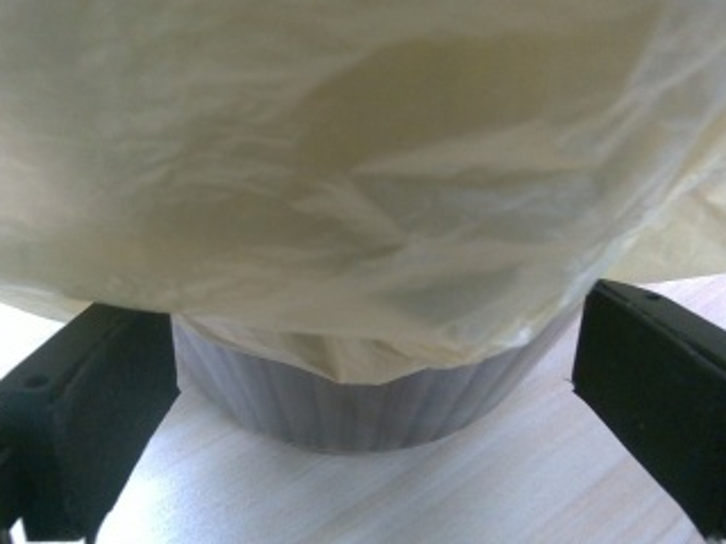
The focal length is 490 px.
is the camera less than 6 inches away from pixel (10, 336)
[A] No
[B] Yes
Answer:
[A] No
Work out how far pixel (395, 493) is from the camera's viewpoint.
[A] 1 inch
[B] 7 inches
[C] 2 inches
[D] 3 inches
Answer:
[B] 7 inches
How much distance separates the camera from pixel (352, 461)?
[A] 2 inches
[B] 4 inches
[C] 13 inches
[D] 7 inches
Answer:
[D] 7 inches
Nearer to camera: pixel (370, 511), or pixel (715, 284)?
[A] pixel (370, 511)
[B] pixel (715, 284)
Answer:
[A] pixel (370, 511)
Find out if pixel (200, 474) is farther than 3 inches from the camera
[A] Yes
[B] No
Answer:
[A] Yes
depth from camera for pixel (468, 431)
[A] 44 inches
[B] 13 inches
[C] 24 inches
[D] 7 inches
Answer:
[D] 7 inches
